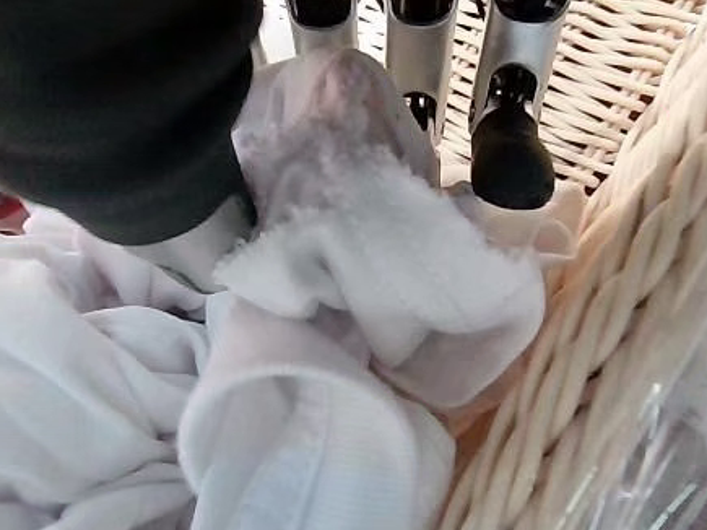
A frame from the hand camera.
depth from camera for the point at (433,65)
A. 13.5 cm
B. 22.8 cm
A. 13.5 cm
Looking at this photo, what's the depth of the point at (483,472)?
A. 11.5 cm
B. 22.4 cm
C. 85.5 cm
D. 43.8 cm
A. 11.5 cm
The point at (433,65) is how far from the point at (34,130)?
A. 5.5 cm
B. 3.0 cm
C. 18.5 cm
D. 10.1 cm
D. 10.1 cm
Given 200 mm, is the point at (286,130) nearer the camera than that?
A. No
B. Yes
B. Yes
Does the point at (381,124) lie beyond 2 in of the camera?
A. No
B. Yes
B. Yes
